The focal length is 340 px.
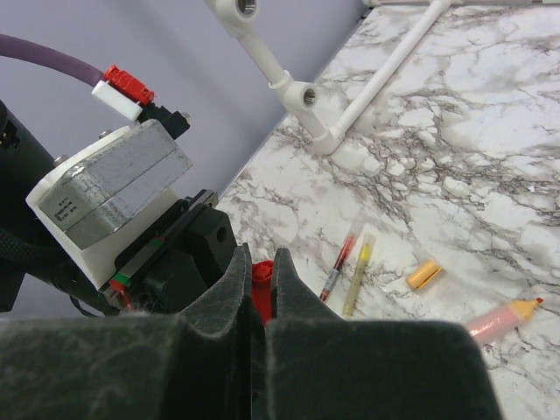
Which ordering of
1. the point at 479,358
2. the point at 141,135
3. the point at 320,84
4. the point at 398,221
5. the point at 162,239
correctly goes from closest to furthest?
the point at 479,358 → the point at 141,135 → the point at 162,239 → the point at 398,221 → the point at 320,84

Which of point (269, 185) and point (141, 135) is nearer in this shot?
point (141, 135)

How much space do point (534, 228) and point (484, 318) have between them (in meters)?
0.122

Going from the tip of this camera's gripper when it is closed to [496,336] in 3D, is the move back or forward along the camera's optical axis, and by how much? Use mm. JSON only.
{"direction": "forward", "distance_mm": 205}

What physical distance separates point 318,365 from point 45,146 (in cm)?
62.7

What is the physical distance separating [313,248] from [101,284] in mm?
403

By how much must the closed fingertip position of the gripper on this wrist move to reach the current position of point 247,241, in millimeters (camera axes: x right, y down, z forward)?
(-57, 31, 461)

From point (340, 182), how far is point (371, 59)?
0.936 feet

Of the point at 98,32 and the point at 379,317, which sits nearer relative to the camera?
the point at 379,317

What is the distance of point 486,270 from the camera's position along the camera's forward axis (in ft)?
1.287

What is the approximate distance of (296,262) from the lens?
534mm

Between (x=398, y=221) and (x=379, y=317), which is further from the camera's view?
(x=398, y=221)

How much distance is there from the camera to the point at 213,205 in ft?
0.650

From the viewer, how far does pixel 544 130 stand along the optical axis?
1.418 feet

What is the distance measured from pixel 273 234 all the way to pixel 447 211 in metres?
0.273

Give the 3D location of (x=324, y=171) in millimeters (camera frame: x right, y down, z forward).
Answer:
(72, -70, 593)

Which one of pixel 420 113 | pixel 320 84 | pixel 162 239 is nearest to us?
pixel 162 239

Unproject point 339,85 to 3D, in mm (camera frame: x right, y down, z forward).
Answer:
(112, -253, 682)

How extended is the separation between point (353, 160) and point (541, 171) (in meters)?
0.255

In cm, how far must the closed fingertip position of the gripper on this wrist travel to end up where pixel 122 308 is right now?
6.9

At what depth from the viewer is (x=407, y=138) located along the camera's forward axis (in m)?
0.536

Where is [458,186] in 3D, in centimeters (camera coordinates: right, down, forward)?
(23.6, -3.4, 45.6)

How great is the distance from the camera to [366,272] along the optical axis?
468 mm

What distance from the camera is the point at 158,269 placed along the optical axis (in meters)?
0.148

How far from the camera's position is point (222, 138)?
712 mm

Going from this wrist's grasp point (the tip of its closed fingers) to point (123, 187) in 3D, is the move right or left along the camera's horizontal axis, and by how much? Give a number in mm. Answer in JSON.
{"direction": "left", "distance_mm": 45}

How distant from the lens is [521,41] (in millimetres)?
513
